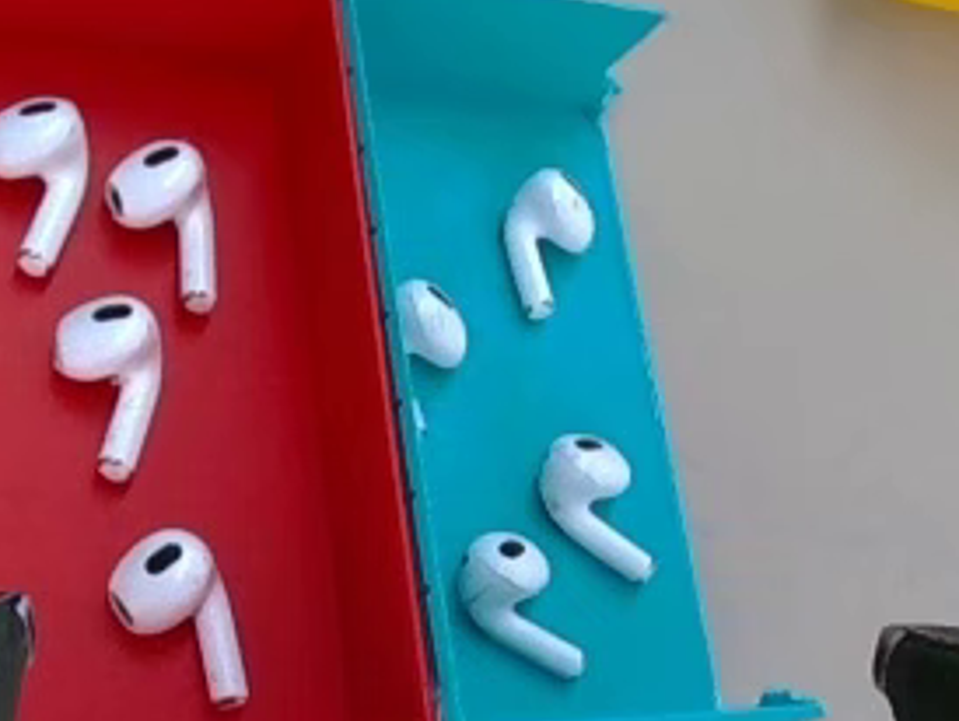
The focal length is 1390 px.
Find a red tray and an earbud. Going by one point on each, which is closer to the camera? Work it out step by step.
Red tray: at (169, 29), depth ≈ 25.9 cm
Earbud: at (162, 586), depth ≈ 22.2 cm
Comparison: 22.2 < 25.9
Closer to the camera: earbud
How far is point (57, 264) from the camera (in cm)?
24.5
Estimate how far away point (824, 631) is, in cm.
28.0
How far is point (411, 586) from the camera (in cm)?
22.1
